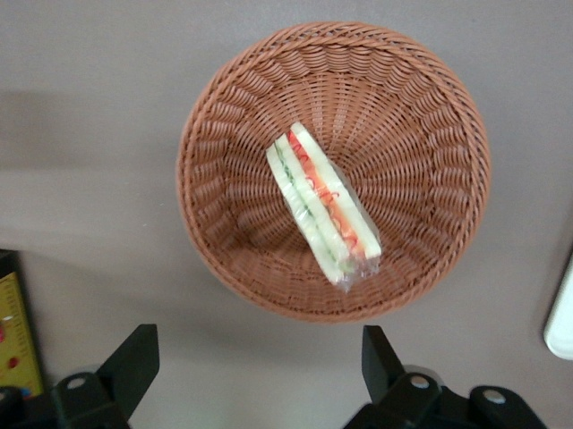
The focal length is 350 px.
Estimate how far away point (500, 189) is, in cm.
37.1
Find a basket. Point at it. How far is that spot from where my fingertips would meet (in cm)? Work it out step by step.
Where the fingertips would meet: pixel (263, 330), depth ≈ 16.3 cm
Basket: pixel (224, 133), depth ≈ 34.8 cm
Ahead = object depth - fingertip depth = 34.8 - 16.3 = 18.5 cm
Right of the fingertips ≈ -5.3 cm
Down from the fingertips ≈ -13.8 cm
Straight-line distance = √(ahead² + right² + down²) = √(18.5² + (-5.3)² + (-13.8)²) = 23.7 cm
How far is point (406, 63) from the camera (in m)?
0.289
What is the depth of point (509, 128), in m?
0.348
